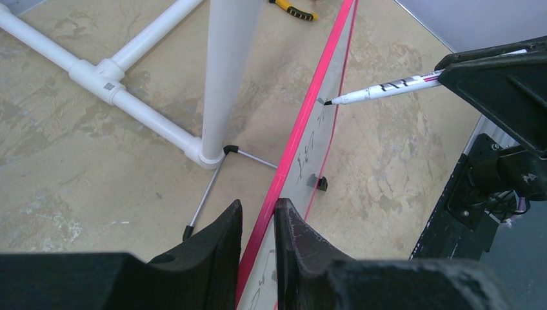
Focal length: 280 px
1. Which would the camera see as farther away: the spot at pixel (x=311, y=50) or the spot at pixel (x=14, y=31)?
spot at pixel (x=311, y=50)
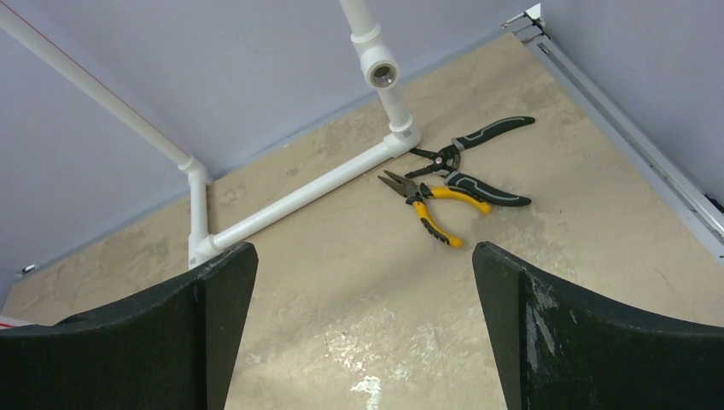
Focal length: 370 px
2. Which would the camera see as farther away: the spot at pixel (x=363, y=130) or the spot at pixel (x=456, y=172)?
spot at pixel (x=363, y=130)
